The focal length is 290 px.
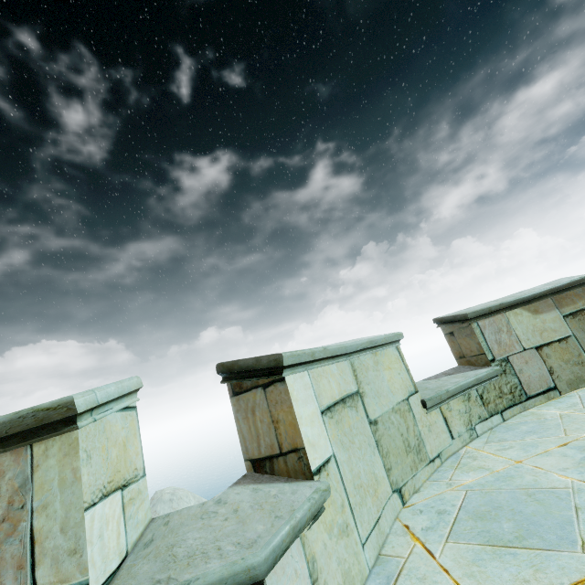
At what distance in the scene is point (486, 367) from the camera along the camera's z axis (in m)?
4.06

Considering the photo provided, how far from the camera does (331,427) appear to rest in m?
2.15

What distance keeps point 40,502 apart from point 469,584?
2104 millimetres

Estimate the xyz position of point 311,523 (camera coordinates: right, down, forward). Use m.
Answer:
(0.10, 1.25, 1.59)

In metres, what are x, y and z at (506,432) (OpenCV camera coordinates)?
(2.46, 1.61, 3.36)

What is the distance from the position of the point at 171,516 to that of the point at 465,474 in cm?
254

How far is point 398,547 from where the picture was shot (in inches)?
78.0

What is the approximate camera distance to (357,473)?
7.11 feet

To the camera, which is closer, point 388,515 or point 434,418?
point 388,515

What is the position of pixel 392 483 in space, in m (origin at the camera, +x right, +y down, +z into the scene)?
(0.86, 1.64, 2.51)

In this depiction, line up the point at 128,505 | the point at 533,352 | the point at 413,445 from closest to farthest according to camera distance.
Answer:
1. the point at 128,505
2. the point at 413,445
3. the point at 533,352

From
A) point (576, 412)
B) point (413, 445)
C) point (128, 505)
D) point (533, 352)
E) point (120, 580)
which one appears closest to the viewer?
point (120, 580)

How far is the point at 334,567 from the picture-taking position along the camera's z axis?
1.60 m

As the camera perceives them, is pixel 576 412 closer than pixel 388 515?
No

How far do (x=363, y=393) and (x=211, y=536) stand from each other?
1752 mm

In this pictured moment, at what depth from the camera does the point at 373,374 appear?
299cm

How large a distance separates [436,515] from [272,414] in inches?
59.4

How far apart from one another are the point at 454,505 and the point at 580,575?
0.96 metres

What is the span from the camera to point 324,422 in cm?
211

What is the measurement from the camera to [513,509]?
1995 mm

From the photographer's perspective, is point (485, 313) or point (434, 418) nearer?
point (434, 418)

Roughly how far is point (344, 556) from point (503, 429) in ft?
9.39

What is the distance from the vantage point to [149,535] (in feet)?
5.07
